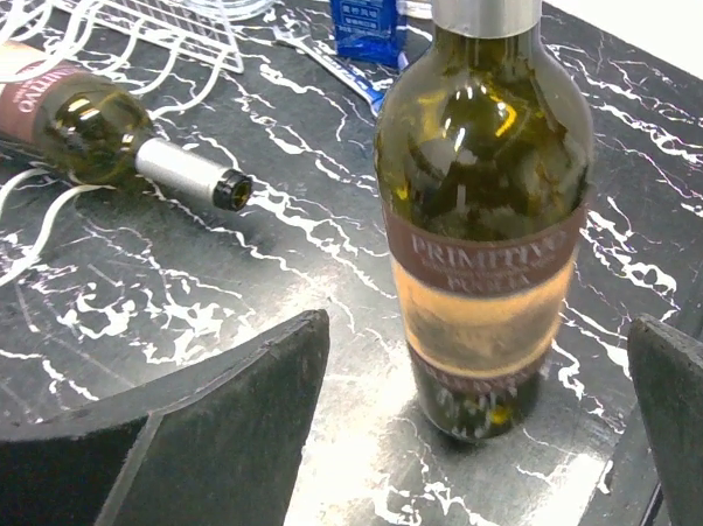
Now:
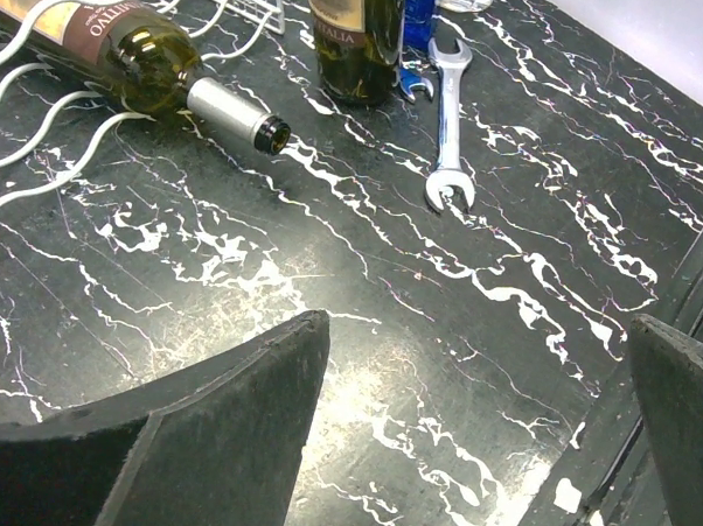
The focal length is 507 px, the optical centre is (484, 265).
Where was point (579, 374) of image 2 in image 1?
[600, 409]
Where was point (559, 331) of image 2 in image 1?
[572, 362]
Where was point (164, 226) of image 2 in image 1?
[131, 304]
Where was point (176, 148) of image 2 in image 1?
[138, 215]
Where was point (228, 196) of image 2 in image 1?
[197, 260]
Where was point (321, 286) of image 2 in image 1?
hidden
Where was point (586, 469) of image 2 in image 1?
[619, 515]
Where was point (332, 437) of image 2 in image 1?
[330, 520]
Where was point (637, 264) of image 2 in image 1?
[652, 272]
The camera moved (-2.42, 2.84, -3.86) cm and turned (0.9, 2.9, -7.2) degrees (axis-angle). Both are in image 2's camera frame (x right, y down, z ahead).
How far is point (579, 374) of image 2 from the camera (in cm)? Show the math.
In image 1: (600, 409)
Lens distortion: small
Corrected for the turn = (600, 409) rotated by (-0.9, -2.9, 7.2) degrees = (555, 428)
Disparity in y = 428 - 374 = 54 px
Pixels from centre = 428 - 265 = 163 px
Depth = (focal length × move down - pixels from centre × move ahead) / disparity = (507 × 2.84 - 163 × (-3.86)) / 54 = (1439.88 - (-629.18)) / 54 = 2069.06 / 54 = 38.3 cm
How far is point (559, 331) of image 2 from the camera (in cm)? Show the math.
In image 1: (572, 362)
Lens distortion: small
Corrected for the turn = (572, 362) rotated by (-0.9, -2.9, 7.2) degrees = (533, 378)
Disparity in y = 378 - 331 = 47 px
Pixels from centre = 378 - 265 = 113 px
Depth = (focal length × move down - pixels from centre × move ahead) / disparity = (507 × 2.84 - 113 × (-3.86)) / 47 = (1439.88 - (-436.18)) / 47 = 1876.06 / 47 = 39.9 cm
